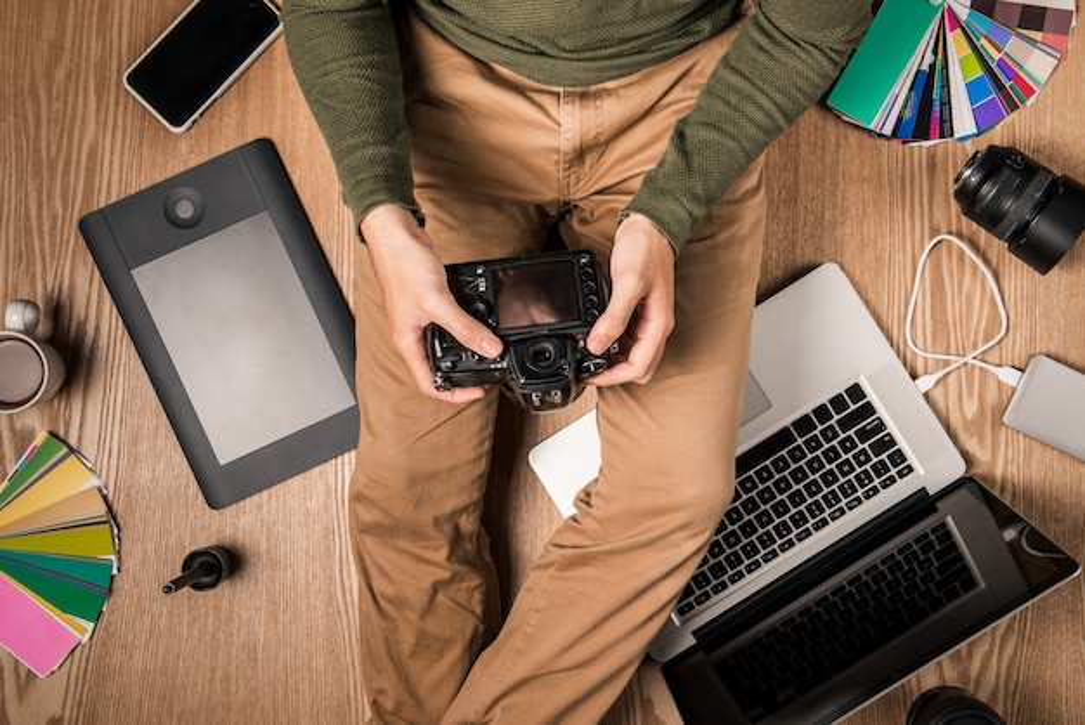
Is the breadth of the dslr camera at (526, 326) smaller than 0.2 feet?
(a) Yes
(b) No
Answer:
b
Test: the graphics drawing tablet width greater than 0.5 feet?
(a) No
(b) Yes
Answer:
b
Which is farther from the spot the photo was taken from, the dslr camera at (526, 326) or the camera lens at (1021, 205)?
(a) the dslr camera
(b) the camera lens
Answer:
b
